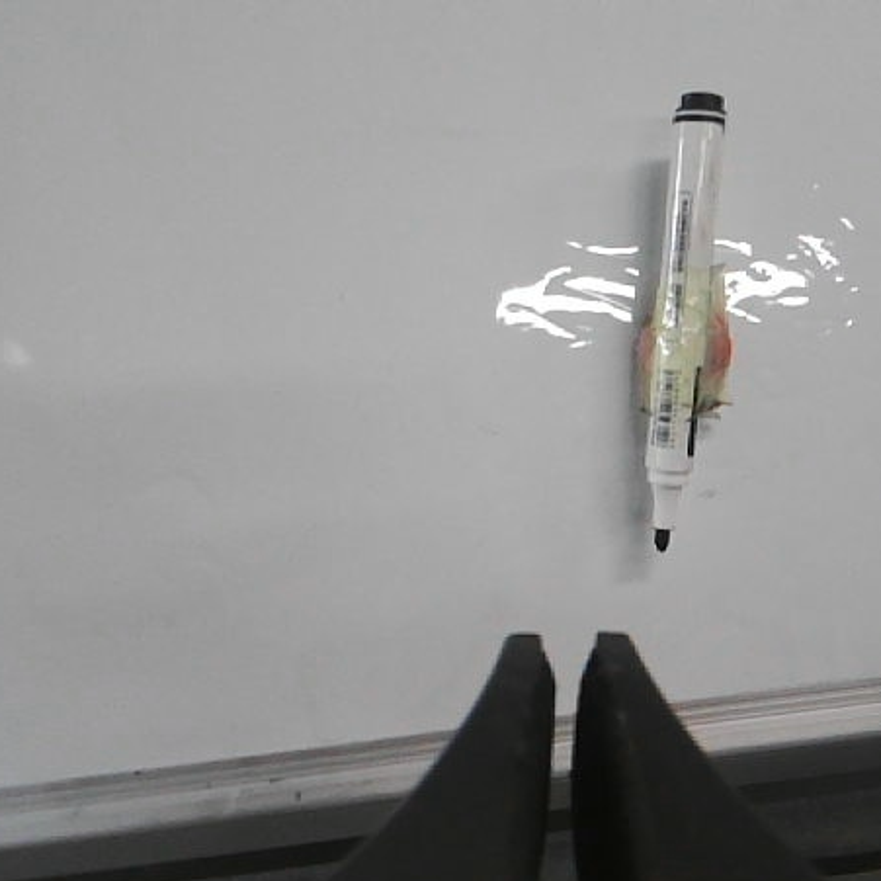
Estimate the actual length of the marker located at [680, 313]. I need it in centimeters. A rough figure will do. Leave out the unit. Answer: 13
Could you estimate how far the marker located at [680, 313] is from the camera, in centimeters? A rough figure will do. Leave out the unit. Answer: 28
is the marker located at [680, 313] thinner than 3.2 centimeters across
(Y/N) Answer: Y.
